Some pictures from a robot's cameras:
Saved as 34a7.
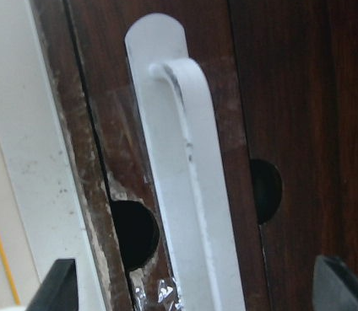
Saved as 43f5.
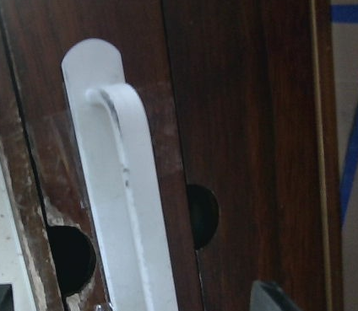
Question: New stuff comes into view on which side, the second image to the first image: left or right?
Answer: Left.

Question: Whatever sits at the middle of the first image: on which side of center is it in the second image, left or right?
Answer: Left.

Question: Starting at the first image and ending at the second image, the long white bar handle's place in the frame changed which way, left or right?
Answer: Left.

